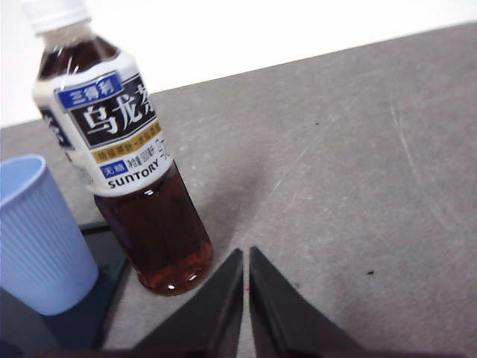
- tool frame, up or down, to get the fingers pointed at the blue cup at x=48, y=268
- The gripper should go down.
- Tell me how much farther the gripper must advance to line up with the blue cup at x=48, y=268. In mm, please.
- 104 millimetres from the fingertips.
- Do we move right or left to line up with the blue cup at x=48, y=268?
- Pretty sure it's left.
